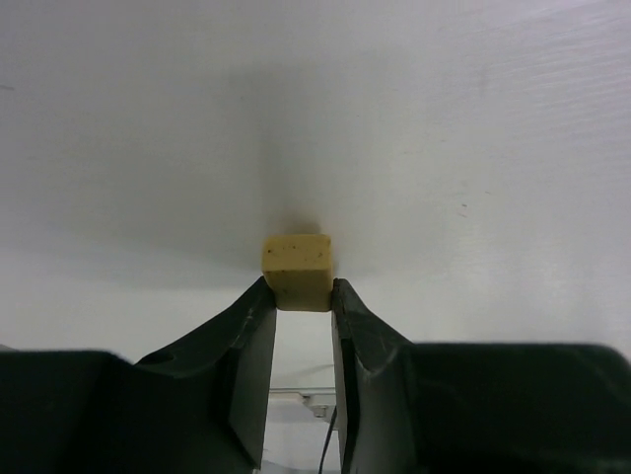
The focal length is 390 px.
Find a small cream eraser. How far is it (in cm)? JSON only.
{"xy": [297, 259], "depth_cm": 12.1}
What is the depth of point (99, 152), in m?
0.108
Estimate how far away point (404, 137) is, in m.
0.099
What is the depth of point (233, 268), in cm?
15.8
